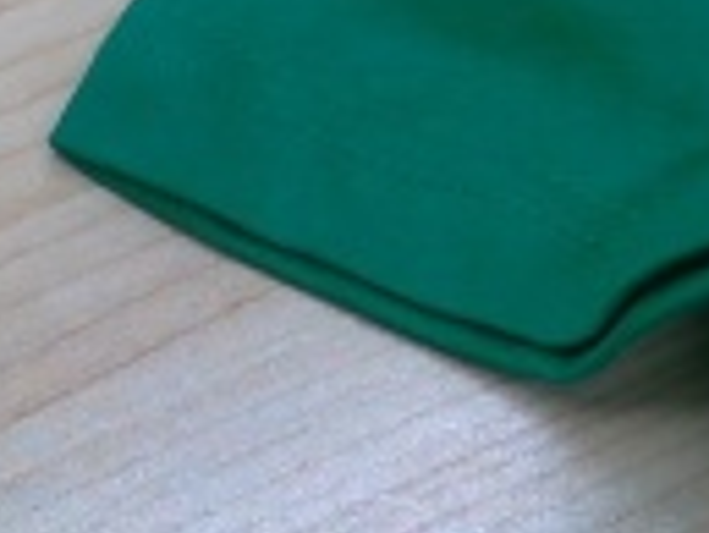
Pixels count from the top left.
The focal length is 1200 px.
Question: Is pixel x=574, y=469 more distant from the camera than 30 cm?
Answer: No

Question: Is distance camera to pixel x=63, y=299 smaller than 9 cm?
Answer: No

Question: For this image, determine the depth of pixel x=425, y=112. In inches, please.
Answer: Approximately 5.6 in

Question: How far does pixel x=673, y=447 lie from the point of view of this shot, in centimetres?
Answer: Approximately 12.5 cm

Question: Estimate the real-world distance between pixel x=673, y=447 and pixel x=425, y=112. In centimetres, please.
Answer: Approximately 4.7 cm

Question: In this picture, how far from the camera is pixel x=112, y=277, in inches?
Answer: Approximately 5.3 in

